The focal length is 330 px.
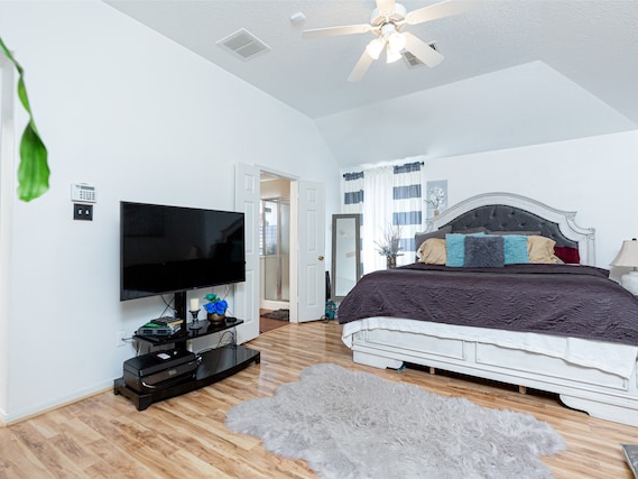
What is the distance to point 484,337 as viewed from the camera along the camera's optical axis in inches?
100

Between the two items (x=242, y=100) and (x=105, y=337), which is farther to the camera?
(x=242, y=100)

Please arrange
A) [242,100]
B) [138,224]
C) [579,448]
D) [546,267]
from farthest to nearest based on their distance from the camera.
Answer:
1. [242,100]
2. [546,267]
3. [138,224]
4. [579,448]

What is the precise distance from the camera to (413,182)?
5170mm

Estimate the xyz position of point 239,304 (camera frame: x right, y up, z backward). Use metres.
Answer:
(-0.91, -0.74, -3.76)

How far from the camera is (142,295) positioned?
98.8 inches

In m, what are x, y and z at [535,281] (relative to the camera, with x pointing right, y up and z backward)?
(1.68, -0.32, -2.58)

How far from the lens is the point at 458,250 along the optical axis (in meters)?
3.76

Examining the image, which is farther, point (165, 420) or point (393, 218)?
point (393, 218)

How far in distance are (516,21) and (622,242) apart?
2696 mm

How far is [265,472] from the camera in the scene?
5.48ft

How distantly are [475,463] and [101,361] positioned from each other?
8.76 feet

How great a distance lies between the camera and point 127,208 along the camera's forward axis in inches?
96.1

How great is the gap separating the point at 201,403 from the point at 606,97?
15.5 feet

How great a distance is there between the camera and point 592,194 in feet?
13.2

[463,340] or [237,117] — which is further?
[237,117]

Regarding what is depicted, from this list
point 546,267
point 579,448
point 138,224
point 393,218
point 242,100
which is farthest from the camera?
point 393,218

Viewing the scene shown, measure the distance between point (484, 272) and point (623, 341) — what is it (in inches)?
47.0

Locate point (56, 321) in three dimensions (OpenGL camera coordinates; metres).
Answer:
(-1.86, -0.58, -2.33)

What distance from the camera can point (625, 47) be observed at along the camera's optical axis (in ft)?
8.35

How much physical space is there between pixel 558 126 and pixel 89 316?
5266 millimetres

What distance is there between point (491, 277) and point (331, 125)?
3329 mm

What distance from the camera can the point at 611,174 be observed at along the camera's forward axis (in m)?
3.92
